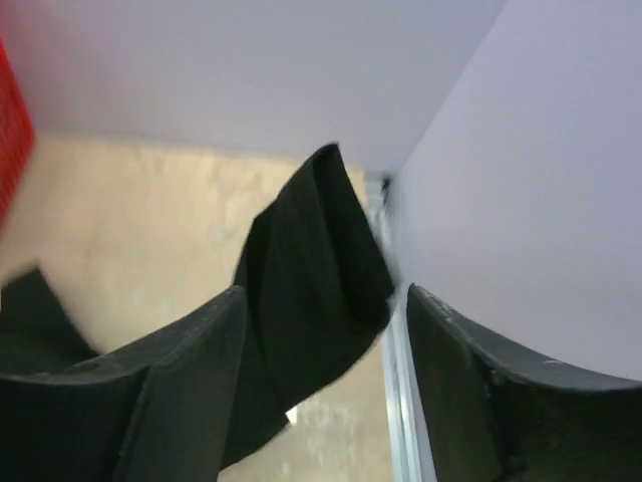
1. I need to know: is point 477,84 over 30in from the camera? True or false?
false
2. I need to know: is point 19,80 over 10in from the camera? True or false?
true
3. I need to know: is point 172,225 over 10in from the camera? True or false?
true
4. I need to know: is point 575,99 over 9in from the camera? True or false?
true
